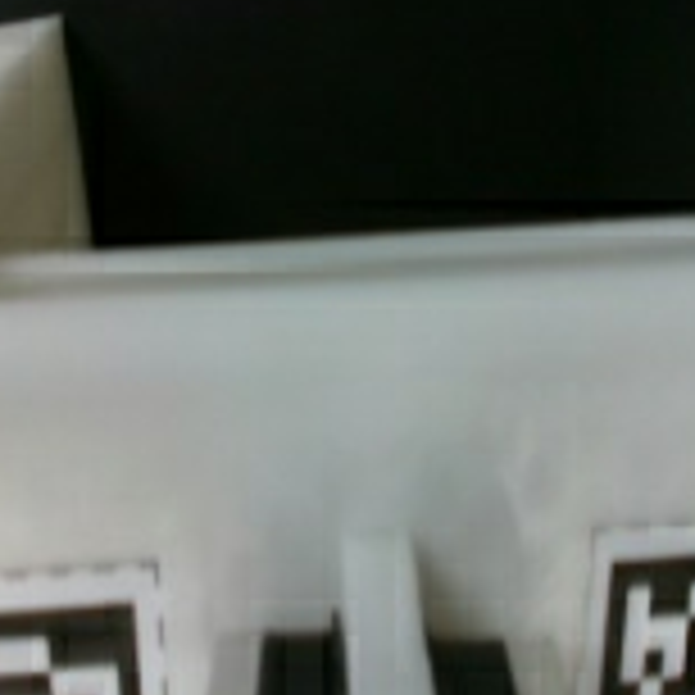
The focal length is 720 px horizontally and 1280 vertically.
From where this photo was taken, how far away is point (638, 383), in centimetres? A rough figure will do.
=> Somewhere near 11 centimetres.
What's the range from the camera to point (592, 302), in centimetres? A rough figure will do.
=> 10 centimetres or so.
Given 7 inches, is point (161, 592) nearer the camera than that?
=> yes
